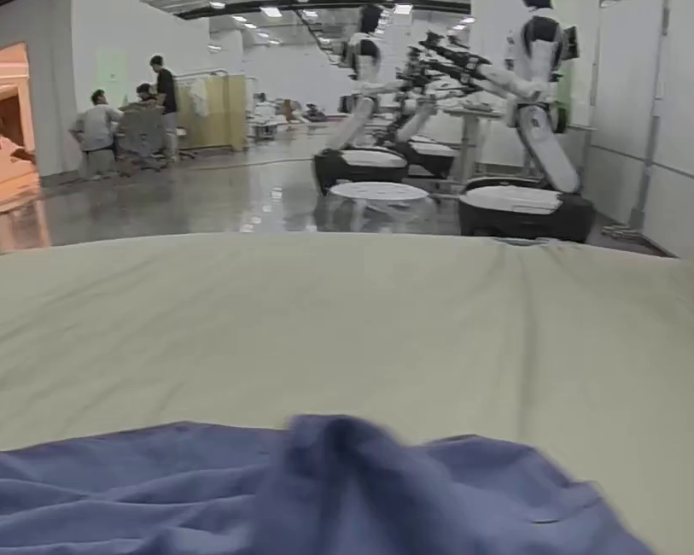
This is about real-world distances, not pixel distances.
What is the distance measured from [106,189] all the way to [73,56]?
2394 mm

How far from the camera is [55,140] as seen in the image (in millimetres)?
6417

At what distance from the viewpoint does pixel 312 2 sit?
7.271 meters

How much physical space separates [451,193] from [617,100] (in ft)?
5.499

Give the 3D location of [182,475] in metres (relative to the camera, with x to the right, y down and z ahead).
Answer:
(-0.116, 0.131, 0.302)

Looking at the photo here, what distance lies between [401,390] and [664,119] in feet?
10.680

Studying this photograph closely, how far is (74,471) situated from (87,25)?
7.934m

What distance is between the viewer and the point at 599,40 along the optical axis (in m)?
3.560

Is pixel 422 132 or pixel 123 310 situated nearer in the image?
pixel 123 310

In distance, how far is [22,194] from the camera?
20.701 feet

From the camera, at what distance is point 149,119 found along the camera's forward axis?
20.406ft

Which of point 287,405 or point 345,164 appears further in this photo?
point 345,164

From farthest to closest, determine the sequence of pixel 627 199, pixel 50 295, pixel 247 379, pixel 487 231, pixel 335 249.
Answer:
pixel 627 199, pixel 487 231, pixel 335 249, pixel 50 295, pixel 247 379

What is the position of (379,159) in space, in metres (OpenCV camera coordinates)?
(0.250, -0.958, 3.885)

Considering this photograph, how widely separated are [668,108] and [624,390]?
3108mm

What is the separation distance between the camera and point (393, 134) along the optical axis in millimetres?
5123

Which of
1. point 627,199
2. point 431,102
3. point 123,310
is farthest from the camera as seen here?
point 431,102

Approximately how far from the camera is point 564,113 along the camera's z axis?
240.5 cm

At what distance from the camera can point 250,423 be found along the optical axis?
377mm

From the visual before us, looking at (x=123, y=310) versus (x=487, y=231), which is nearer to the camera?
(x=123, y=310)

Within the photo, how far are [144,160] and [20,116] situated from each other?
2467 millimetres

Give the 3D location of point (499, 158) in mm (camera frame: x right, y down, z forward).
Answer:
(1681, -1406, 5316)

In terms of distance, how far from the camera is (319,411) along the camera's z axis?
0.393m
